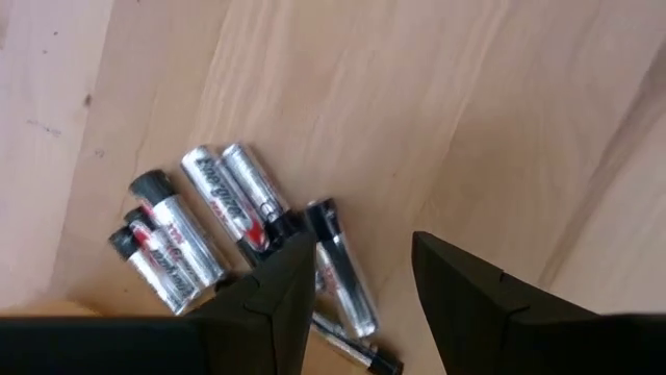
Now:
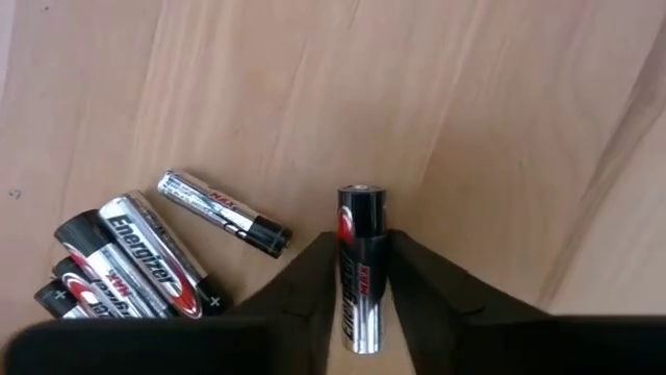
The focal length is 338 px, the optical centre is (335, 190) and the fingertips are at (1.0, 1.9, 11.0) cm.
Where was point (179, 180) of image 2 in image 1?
[240, 154]
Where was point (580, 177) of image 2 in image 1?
[583, 169]
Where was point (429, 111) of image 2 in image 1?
[449, 109]
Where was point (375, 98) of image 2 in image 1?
[403, 96]
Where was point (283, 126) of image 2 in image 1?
[322, 114]
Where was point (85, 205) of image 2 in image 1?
[154, 165]
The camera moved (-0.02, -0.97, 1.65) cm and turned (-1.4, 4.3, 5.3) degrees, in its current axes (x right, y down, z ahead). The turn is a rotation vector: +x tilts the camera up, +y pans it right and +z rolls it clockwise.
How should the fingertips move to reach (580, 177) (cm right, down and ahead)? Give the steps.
Same point in image 1: (583, 169)
Lens distortion: small
With the camera's turn undone = (583, 169) rotated by (1.4, -4.3, -5.3) degrees = (543, 141)
Parallax in x = 543 - 580 = -37 px
Pixels from centre = 543 - 335 = 208 px
Depth = (focal length * move right - pixels from centre * move ahead) / parallax = (338 * (-0.02) - 208 * 1.65) / (-37) = (-6.76 - 343.2) / (-37) = -349.96 / (-37) = 9.5 cm
Right of the camera = (x - centre x) * depth / focal length = (580 - 335) * 9.5 / 338 = 6.9 cm
Down from the camera = (y - centre y) * depth / focal length = (177 - 190) * 9.5 / 338 = -0.4 cm
Offset = (right, down, depth) - fingertips = (6.9, -0.4, 9.5) - (1.0, 1.9, 11.0) = (5.9, -2.3, -1.5) cm
Is that point where the fingertips would close? no
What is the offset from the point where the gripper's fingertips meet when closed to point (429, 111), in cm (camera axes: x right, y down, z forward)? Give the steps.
Same point in image 1: (449, 109)
Lens distortion: small
With the camera's turn undone = (449, 109) rotated by (1.4, -4.3, -5.3) degrees = (414, 93)
Parallax in y = 93 - 111 = -18 px
Pixels from centre = 93 - 190 = -97 px
Depth = (focal length * move down - pixels from centre * move ahead) / parallax = (338 * (-0.97) - (-97) * 1.65) / (-18) = (-327.86 - (-160.05)) / (-18) = -167.81 / (-18) = 9.3 cm
Right of the camera = (x - centre x) * depth / focal length = (429 - 335) * 9.3 / 338 = 2.6 cm
Down from the camera = (y - centre y) * depth / focal length = (111 - 190) * 9.3 / 338 = -2.2 cm
Offset = (right, down, depth) - fingertips = (2.6, -2.2, 9.3) - (1.0, 1.9, 11.0) = (1.6, -4.1, -1.7) cm
Is that point where the fingertips would close? no
